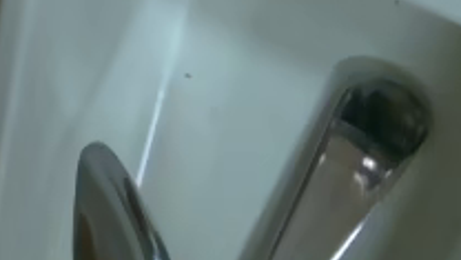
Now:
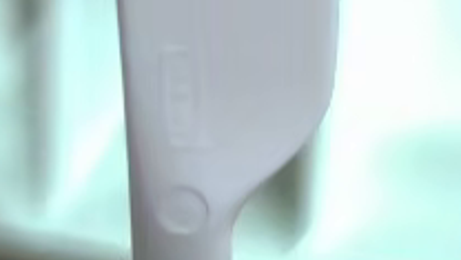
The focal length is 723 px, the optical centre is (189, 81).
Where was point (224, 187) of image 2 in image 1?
moved
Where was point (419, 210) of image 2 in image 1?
out of view
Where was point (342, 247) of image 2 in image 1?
out of view
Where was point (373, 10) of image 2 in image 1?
out of view
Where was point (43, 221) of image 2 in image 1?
out of view
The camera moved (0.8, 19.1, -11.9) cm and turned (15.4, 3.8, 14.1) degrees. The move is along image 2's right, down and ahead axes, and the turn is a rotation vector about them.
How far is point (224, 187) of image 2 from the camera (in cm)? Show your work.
Match in image 1: it moved, so can't triangulate
Depth ≈ 8.1 cm
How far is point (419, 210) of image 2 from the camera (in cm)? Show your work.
Match in image 1: out of view, so can't triangulate
Depth ≈ 27.9 cm
